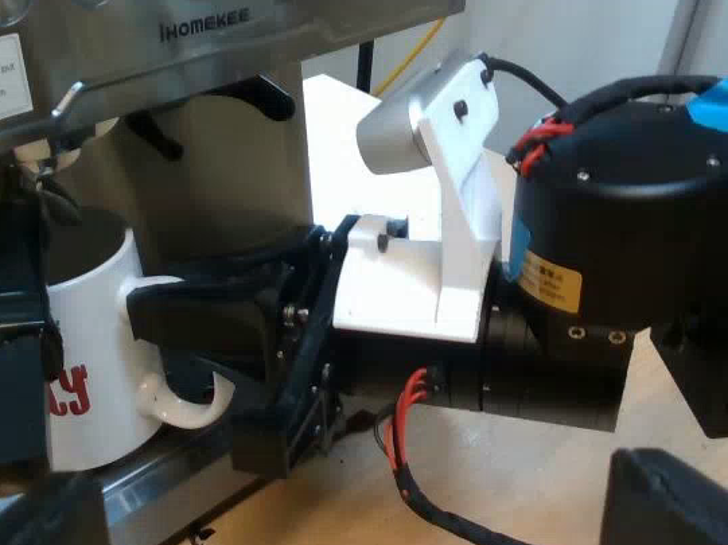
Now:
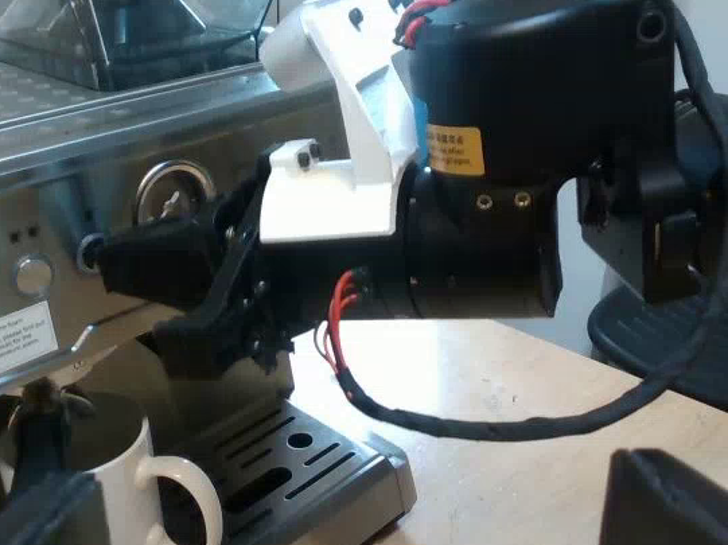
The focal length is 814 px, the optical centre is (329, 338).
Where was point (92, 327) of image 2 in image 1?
[81, 86]
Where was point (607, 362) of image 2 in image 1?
hidden
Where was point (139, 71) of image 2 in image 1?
out of view
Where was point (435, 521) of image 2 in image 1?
hidden
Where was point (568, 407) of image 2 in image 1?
hidden
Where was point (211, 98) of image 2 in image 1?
out of view
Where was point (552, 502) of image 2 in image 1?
hidden
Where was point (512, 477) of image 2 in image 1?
hidden
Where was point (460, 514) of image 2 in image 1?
hidden
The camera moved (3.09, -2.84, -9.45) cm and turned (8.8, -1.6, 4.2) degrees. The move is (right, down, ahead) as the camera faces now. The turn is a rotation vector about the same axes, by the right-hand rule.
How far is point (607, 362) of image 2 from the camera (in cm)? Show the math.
Match in image 1: hidden, so can't triangulate
Depth ≈ 119.9 cm
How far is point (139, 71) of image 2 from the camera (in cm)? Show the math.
Match in image 1: out of view, so can't triangulate
Depth ≈ 41.3 cm
